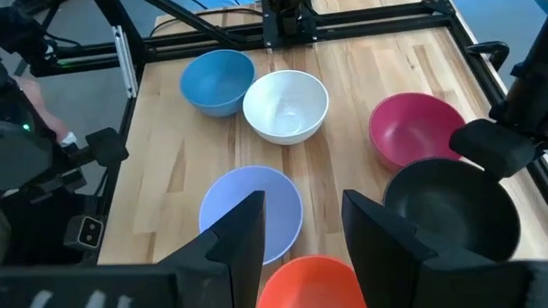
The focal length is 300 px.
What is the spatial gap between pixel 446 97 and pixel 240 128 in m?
0.41

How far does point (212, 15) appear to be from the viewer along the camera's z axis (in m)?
0.79

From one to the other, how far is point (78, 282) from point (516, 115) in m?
0.37

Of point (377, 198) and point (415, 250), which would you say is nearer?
point (415, 250)

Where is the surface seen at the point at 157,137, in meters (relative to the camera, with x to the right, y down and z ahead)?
(-0.239, -0.034, 0.607)

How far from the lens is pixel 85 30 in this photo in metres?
2.40

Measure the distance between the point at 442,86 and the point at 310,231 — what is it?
0.41 m

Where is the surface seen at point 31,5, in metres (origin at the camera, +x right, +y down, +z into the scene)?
(-2.217, -1.353, 2.703)

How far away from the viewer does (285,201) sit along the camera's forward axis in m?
0.46

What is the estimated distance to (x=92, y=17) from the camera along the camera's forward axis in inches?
98.22

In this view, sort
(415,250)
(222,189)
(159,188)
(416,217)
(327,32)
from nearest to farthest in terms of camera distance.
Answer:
(415,250), (416,217), (222,189), (159,188), (327,32)

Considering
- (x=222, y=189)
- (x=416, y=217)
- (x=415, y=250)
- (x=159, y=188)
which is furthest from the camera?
(x=159, y=188)

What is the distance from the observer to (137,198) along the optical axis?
53.7 centimetres

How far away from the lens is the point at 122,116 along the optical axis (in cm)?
65.0

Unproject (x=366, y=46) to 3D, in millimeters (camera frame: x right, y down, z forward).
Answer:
(213, -250, 676)

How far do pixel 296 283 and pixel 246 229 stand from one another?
0.36 meters

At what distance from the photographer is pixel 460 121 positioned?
0.47m

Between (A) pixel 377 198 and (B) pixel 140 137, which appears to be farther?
(B) pixel 140 137

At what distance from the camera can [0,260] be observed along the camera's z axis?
2.151ft

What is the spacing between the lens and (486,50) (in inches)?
23.33

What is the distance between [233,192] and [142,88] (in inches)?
15.40

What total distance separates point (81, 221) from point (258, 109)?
1.127 feet

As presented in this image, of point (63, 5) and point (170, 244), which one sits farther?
point (63, 5)
